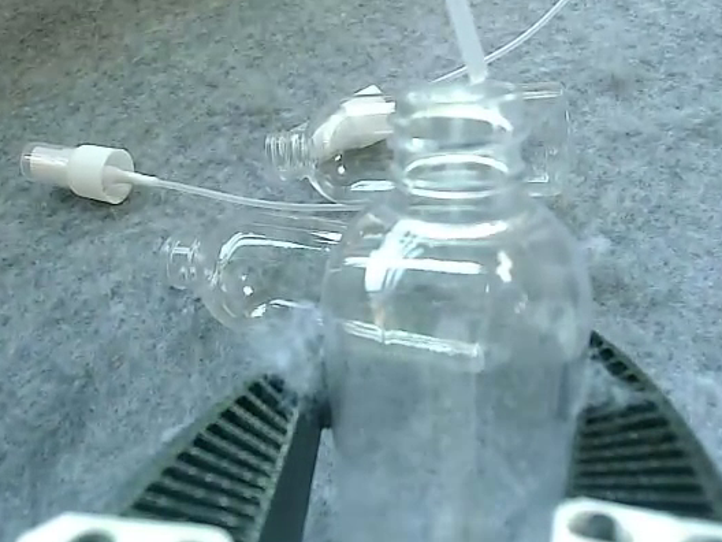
In this picture, how far from the camera is pixel (166, 527)?
Around 83 mm.
I'd like to know which is nearer the camera: pixel (224, 101) or pixel (320, 181).
Pixel (320, 181).
Can you tell how far pixel (592, 223) is from the camera?
Around 229 mm.
Checking: how far is pixel (36, 136) from my camera right now?
Around 297 mm.
Find the distance between pixel (603, 156) and the camera.
Around 249 mm.
Judge whether pixel (345, 81) lies more than 600 mm away from the camera. Reply YES or NO.
NO.
Can you measure pixel (592, 223) to pixel (224, 101)?
Around 178 mm.
